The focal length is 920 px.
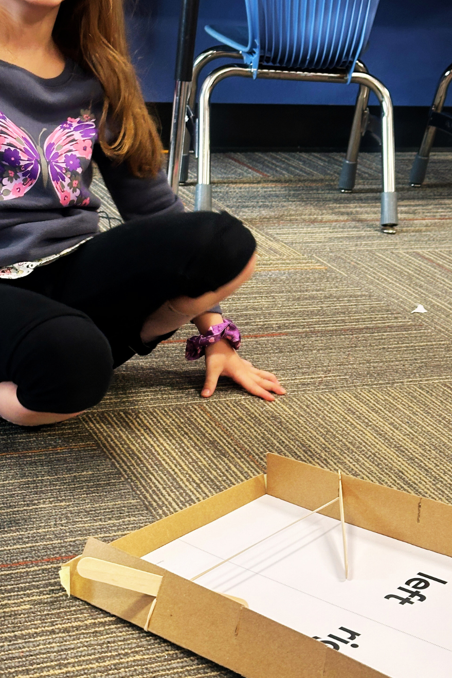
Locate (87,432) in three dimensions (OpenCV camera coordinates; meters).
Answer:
(-0.17, 0.11, 1.12)

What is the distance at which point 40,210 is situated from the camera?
1.11m

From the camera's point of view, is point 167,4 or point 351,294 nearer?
point 351,294

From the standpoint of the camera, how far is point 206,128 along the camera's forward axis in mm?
2042

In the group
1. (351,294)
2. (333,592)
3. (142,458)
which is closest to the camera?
(333,592)

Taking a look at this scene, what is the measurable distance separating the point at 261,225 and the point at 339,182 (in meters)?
0.49

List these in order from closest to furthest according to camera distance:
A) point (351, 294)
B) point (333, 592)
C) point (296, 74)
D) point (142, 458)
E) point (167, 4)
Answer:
point (333, 592), point (142, 458), point (351, 294), point (296, 74), point (167, 4)

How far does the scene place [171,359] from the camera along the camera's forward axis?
1.36 m

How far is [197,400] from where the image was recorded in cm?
123

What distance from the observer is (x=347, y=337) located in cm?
147

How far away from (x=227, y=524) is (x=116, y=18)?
0.68m

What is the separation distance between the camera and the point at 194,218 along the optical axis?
3.41ft

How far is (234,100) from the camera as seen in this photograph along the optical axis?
275 centimetres

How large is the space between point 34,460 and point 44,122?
1.32ft

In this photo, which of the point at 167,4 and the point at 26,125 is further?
the point at 167,4

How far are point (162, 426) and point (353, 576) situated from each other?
38cm

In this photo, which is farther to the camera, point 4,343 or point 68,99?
point 68,99

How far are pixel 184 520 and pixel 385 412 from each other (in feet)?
1.42

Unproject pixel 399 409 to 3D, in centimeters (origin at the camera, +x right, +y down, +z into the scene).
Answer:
(23, 9, 124)

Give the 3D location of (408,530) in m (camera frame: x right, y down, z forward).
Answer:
(0.17, 0.18, 0.89)

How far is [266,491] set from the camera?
0.97 m

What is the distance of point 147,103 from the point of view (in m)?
2.61

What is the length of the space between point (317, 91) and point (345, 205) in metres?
0.69
